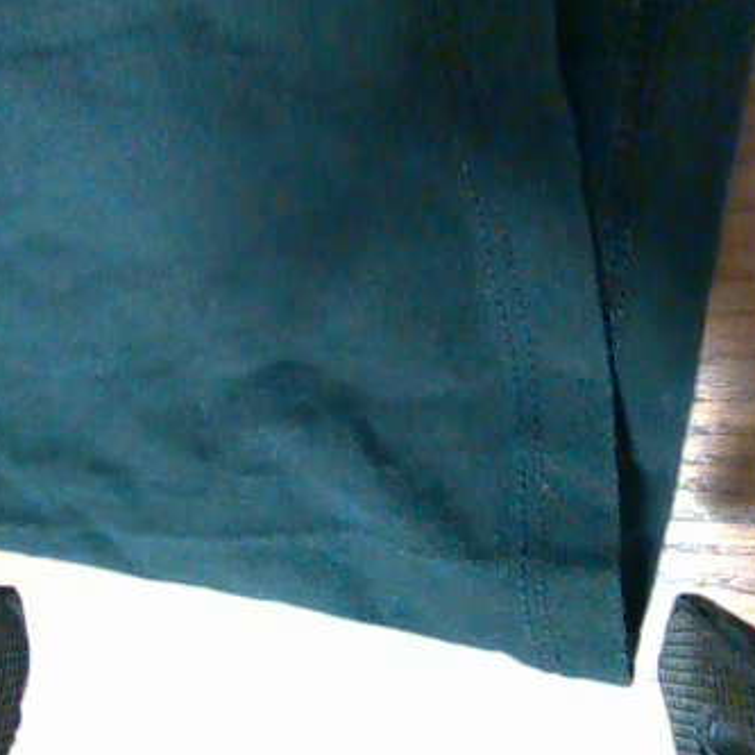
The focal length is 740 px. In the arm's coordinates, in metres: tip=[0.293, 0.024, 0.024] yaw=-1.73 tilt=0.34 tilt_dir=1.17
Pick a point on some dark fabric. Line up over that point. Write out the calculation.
Dark fabric: at (130, 264)
Spot straight below the gripper: (409, 523)
Offset right in the image ≈ -0.053 m
Offset up in the image ≈ 0.040 m
Image right, in the arm's axes = (cos(yaw), sin(yaw)) = (cos(-1.73), sin(-1.73)) = (-0.159, -0.987)
Image up, in the arm's axes = (-sin(yaw), cos(yaw)) = (0.987, -0.159)
Move = offset right × image right + offset up × image up = -0.053 × (-0.159, -0.987) + 0.040 × (0.987, -0.159) = (0.048, 0.046) m
Goal = tip + move = (0.293, 0.024) + (0.048, 0.046) = (0.341, 0.070) m
Length of the move = √(0.048² + 0.046²) = 0.066 m
Lined up to begin with (within 0.02 m)? 0.066 ≥ 0.02, so no
